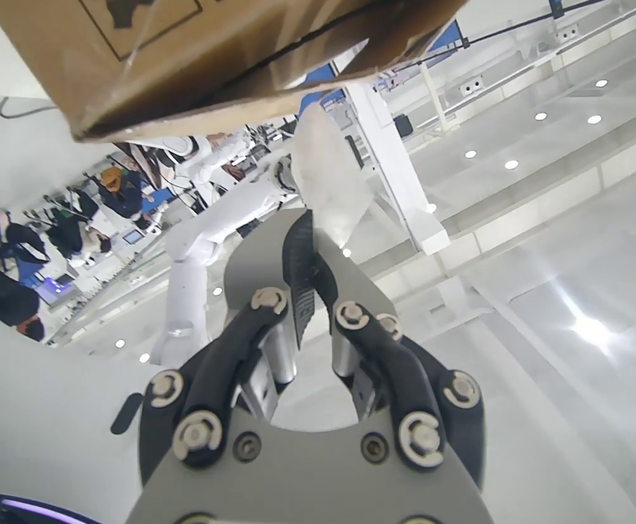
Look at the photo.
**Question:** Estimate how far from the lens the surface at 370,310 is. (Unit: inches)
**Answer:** 3.8 in

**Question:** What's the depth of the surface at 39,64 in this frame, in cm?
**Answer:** 8.8 cm

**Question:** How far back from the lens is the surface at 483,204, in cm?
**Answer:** 546.1 cm

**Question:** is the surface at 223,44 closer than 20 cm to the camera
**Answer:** yes

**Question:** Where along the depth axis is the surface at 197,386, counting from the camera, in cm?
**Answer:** 7.1 cm

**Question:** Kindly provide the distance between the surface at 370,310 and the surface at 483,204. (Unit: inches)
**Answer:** 245.3 in

